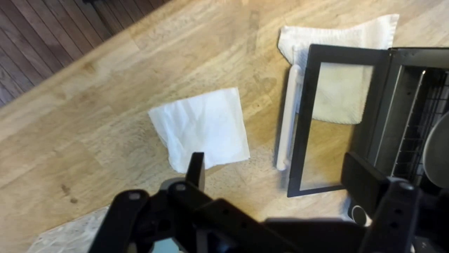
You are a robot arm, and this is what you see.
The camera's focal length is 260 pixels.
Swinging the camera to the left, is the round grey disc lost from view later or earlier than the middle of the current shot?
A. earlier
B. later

A

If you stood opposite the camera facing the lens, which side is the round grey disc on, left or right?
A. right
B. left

B

